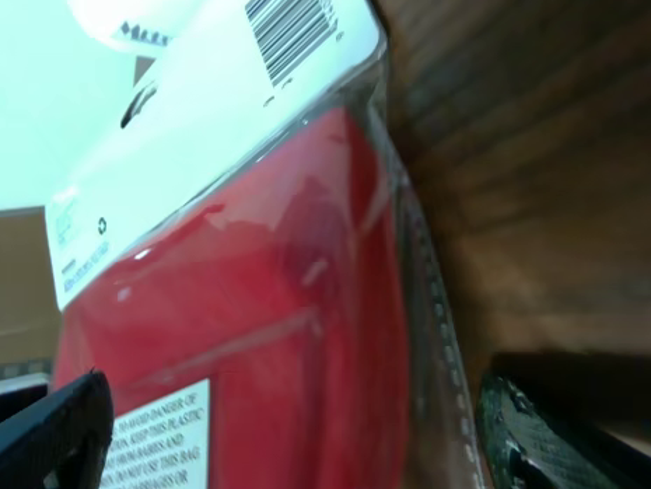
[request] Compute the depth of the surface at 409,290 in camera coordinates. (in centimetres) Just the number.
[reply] 10.8
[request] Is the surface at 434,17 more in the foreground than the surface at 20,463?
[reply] Nope
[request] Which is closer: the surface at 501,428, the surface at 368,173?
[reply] surface at 501,428
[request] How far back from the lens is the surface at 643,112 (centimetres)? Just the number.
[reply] 6.6
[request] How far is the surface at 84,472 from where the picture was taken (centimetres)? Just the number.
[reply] 7.9
